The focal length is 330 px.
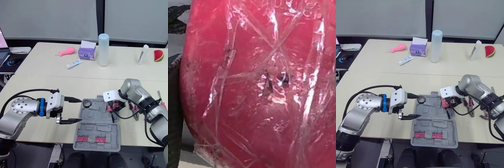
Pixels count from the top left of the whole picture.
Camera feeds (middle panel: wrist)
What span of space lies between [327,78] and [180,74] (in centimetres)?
4.0

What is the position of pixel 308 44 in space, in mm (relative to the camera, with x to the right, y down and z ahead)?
(15, -10, 87)

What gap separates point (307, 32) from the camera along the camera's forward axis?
87 mm

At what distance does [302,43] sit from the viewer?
86 millimetres

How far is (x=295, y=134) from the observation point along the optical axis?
87 mm

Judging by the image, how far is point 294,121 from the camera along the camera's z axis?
8.7 cm

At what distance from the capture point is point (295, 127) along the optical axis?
87 millimetres

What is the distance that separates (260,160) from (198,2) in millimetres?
46

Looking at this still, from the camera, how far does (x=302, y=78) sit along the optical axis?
8.6 centimetres

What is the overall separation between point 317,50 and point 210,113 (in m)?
0.033

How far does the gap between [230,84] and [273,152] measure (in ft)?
0.069

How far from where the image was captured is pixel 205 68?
87mm

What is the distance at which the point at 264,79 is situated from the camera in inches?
3.39

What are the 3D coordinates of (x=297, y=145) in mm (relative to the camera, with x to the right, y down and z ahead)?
(12, 16, 88)
